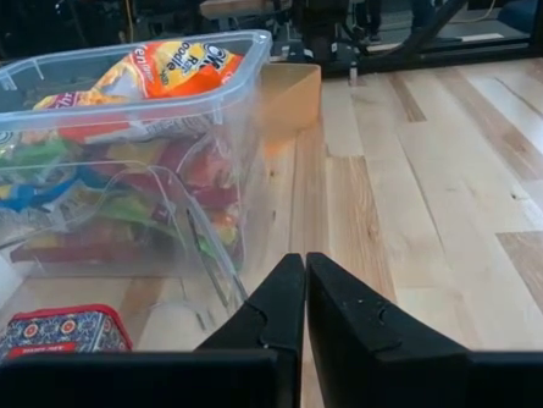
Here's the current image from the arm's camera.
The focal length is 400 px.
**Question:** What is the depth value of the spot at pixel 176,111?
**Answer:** 21.7 cm

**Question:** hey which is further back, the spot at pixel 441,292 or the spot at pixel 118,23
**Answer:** the spot at pixel 118,23

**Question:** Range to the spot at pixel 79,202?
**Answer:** 28.4 cm

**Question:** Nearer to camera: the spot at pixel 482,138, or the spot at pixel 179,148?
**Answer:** the spot at pixel 179,148

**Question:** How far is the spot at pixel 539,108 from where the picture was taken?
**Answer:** 49.7 cm

